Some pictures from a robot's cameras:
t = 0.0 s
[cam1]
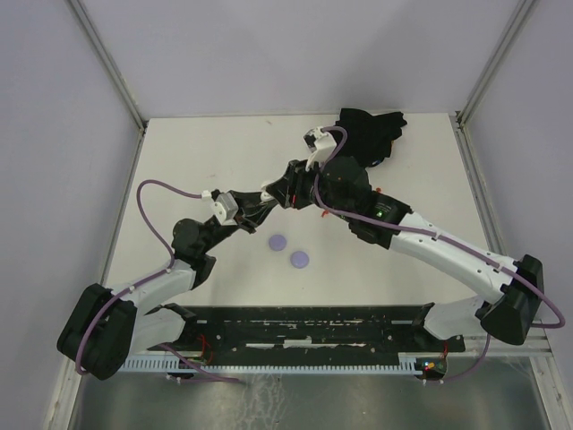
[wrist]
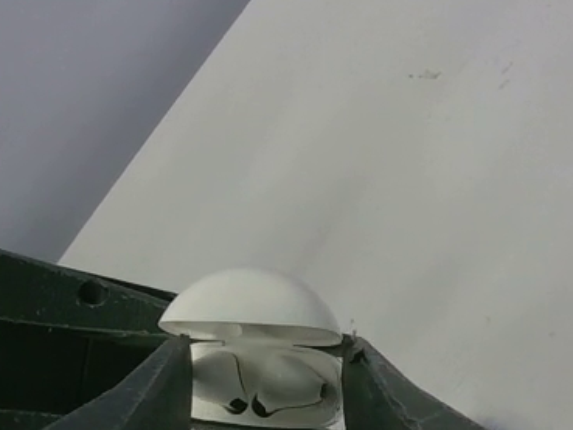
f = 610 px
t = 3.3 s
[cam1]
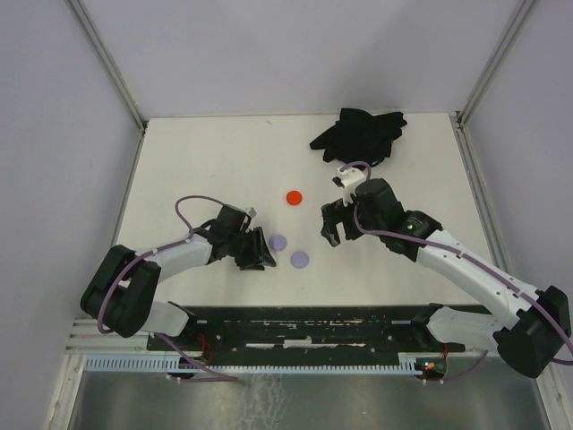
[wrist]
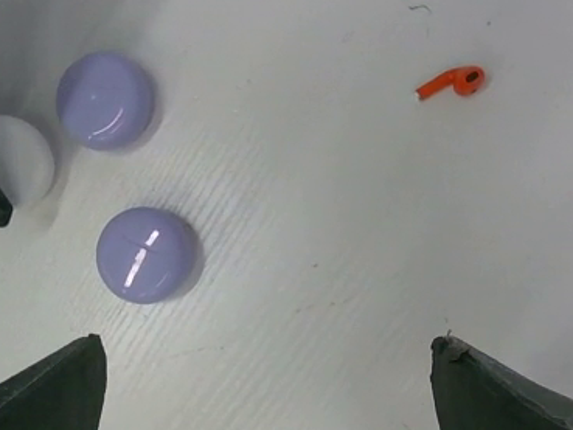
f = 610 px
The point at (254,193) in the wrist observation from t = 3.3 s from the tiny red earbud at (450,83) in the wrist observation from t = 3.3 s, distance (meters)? 0.110 m
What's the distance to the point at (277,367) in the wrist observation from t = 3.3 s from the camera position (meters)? 0.305 m
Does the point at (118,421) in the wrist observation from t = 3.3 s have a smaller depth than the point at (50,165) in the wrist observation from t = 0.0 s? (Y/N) Y
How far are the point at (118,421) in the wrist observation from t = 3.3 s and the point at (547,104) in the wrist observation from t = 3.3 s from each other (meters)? 0.271 m
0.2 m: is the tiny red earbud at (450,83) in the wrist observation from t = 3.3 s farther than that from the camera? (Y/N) Y
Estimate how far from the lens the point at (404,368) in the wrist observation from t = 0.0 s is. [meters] 0.439 m
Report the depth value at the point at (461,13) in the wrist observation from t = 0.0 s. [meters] 0.567 m
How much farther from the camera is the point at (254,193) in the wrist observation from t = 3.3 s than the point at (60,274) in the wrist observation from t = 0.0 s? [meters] 0.136 m
